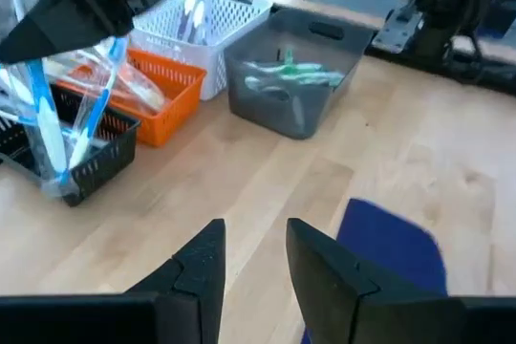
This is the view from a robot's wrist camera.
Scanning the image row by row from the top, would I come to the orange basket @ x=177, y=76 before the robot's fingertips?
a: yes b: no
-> a
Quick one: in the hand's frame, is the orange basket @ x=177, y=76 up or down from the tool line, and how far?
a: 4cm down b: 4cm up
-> b
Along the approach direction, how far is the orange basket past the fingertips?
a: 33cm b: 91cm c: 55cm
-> a
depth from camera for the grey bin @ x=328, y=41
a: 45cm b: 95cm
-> a
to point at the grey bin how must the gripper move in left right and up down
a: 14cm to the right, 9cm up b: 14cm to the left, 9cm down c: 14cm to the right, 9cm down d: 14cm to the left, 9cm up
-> a
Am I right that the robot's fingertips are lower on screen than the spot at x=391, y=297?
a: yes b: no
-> b
